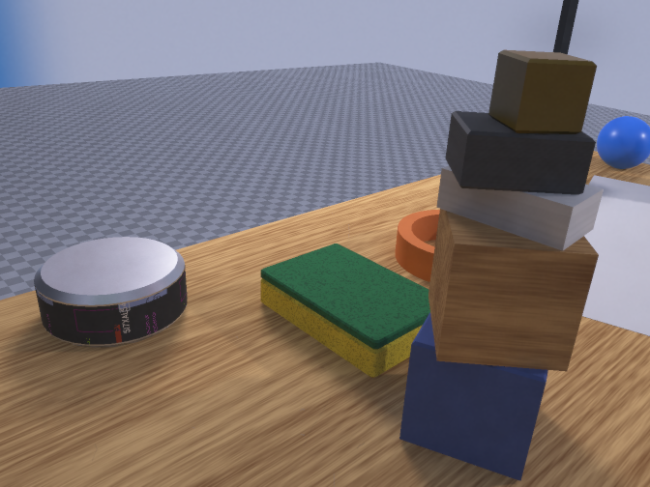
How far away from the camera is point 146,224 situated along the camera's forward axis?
6.897 ft

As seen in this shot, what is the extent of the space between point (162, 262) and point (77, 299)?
0.182 ft

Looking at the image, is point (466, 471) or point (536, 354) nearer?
point (536, 354)

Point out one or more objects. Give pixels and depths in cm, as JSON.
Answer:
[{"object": "block", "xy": [516, 157], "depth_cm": 21.0}, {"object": "can", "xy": [111, 291], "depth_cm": 32.5}, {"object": "cube", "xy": [542, 92], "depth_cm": 20.1}]

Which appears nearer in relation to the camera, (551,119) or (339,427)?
(551,119)

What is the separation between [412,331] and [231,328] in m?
0.11

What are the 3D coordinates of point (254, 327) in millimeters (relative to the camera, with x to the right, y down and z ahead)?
(-44, 53, 359)

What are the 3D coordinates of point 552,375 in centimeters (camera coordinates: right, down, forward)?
(13.3, 7.7, 32.4)

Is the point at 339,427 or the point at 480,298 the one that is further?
the point at 339,427

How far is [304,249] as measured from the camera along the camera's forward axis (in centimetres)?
46.3

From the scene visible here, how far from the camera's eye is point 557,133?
210 millimetres

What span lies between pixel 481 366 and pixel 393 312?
0.10 metres

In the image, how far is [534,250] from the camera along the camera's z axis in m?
0.21

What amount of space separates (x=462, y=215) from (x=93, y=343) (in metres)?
0.22

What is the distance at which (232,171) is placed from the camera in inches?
106.10

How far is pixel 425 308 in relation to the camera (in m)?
0.34

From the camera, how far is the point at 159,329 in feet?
1.13

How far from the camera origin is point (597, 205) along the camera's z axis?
22.6 cm
